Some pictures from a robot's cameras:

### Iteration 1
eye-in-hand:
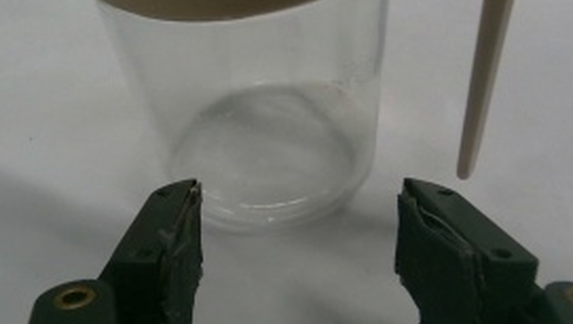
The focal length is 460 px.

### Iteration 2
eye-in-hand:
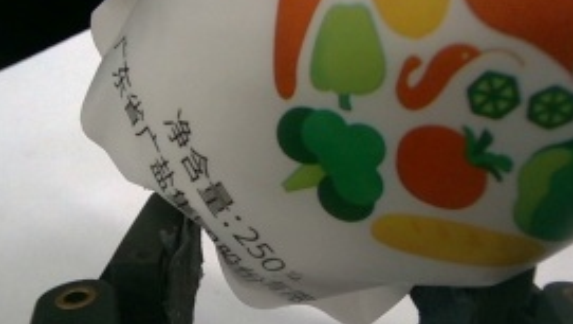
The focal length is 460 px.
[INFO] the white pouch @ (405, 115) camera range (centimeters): 5.2
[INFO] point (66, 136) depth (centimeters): 27.3
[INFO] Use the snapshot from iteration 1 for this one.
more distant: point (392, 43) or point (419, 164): point (392, 43)
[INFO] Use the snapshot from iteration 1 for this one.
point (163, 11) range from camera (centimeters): 9.8
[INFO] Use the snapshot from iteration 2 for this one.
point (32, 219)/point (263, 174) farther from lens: point (32, 219)
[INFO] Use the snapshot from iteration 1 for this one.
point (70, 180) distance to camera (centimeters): 17.3
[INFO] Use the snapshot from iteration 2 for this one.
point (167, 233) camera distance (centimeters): 7.9
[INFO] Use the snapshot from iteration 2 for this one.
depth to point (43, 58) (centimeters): 38.8
